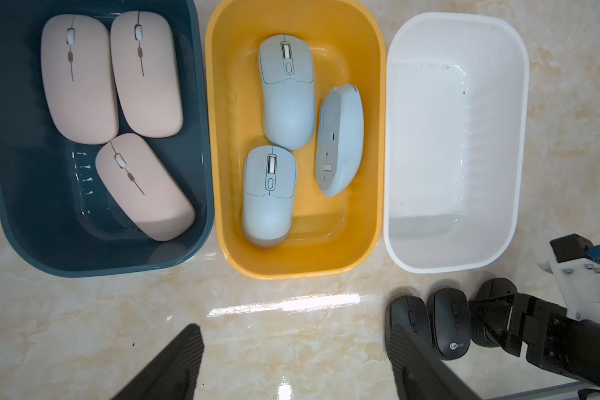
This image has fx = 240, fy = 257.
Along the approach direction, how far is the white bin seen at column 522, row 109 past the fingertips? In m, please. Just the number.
0.205
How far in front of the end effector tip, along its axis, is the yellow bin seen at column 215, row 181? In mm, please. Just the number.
134
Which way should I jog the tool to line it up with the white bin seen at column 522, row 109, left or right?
right
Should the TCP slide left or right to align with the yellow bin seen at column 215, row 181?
left
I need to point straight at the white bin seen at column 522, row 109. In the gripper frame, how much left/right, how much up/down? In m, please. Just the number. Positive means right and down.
[0.240, -0.061]
